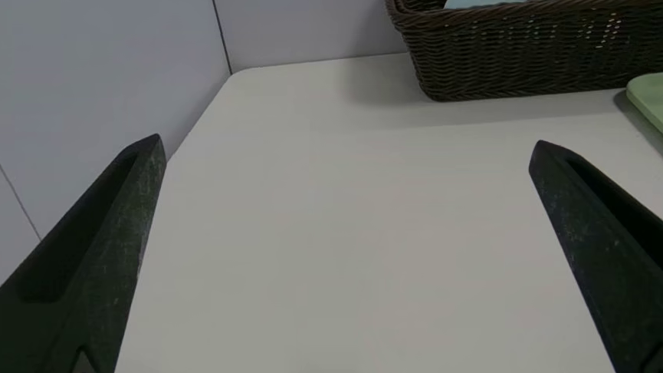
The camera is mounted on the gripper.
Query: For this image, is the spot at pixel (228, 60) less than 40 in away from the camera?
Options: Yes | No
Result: Yes
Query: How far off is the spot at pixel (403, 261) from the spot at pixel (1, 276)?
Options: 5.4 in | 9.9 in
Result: 9.9 in
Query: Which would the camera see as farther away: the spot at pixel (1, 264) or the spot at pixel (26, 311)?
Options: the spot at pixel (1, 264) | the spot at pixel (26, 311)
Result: the spot at pixel (1, 264)
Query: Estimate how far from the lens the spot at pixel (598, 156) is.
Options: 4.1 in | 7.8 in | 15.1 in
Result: 15.1 in
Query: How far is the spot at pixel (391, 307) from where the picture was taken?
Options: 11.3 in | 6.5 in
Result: 11.3 in
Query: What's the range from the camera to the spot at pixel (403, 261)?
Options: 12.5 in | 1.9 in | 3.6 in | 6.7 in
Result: 12.5 in
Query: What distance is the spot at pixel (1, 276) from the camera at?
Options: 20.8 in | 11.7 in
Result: 11.7 in
